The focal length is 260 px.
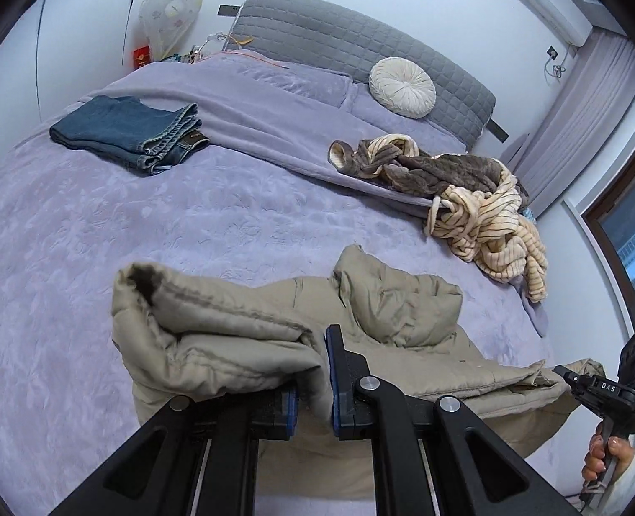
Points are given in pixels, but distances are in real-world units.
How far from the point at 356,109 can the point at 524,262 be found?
3.082 feet

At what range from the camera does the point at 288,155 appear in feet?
1.838

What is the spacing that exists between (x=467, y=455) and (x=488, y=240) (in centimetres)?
69.9

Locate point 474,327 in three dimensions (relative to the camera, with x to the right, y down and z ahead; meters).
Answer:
(0.351, 0.151, 0.485)

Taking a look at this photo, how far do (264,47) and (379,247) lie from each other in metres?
1.365

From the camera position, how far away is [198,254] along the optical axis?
0.355 meters

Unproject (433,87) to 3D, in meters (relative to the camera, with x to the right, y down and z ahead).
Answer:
(0.620, -0.922, 1.073)

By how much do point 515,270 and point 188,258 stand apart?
0.788 m

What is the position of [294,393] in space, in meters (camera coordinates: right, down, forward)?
(-0.007, 0.042, 0.073)

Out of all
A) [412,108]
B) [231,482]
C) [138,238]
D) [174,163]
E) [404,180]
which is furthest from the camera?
[412,108]

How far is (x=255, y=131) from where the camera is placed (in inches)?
22.55

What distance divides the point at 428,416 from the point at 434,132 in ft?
4.899

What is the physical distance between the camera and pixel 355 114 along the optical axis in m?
1.034

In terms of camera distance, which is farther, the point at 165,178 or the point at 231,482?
the point at 165,178

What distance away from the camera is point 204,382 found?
0.062 m

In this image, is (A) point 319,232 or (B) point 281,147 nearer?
(A) point 319,232

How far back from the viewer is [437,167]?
54.2 cm

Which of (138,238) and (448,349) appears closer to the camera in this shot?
(138,238)

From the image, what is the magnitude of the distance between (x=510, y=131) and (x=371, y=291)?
6.534ft

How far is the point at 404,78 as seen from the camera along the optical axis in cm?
104.8

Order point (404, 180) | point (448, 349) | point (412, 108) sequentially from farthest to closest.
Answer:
point (412, 108)
point (404, 180)
point (448, 349)

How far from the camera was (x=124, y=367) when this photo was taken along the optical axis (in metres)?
0.224

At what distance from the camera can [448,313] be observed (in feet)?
1.289
